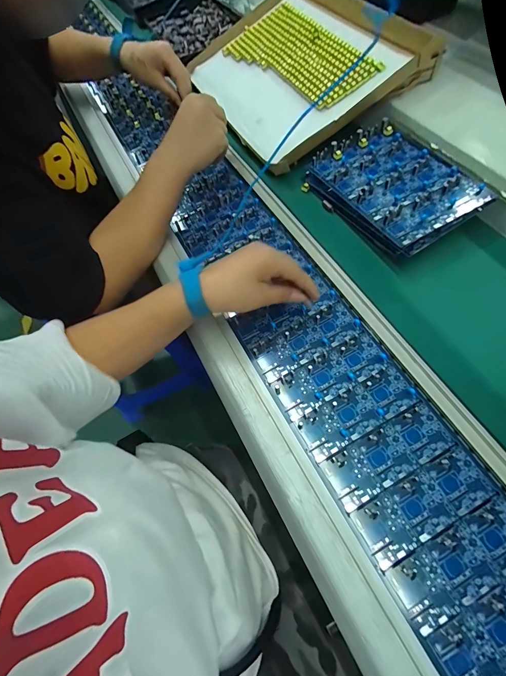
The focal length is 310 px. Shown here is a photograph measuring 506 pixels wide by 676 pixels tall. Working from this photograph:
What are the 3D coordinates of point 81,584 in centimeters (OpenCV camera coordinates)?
(-9.4, 13.5, 16.6)

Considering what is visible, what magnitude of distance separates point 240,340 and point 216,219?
20.6cm

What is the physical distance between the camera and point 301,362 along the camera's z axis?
358mm

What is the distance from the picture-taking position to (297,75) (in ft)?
1.671

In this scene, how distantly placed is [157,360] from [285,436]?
37.43 inches

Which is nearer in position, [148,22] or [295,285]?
[295,285]

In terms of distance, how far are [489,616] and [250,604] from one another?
214 mm

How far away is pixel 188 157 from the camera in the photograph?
408 millimetres

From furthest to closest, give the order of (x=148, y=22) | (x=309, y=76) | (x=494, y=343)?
(x=148, y=22)
(x=309, y=76)
(x=494, y=343)

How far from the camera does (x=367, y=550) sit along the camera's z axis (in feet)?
0.901

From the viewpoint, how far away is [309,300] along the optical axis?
1.169ft

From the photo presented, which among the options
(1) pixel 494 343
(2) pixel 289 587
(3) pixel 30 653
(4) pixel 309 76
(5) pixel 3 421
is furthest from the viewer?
(4) pixel 309 76

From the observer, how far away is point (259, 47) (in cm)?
55.9

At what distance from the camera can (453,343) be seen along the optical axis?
38.3cm

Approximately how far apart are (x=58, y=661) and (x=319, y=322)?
0.340 meters

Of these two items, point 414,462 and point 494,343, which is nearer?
point 414,462

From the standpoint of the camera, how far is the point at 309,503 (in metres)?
0.285

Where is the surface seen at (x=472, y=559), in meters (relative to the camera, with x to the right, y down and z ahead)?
(0.188, 0.190, 0.265)

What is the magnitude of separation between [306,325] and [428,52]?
16.17 inches

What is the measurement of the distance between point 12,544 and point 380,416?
0.307 meters

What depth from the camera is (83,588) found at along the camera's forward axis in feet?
0.544

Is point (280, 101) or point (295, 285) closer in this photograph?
point (295, 285)

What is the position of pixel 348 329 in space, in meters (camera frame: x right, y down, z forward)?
(0.113, -0.010, 0.370)
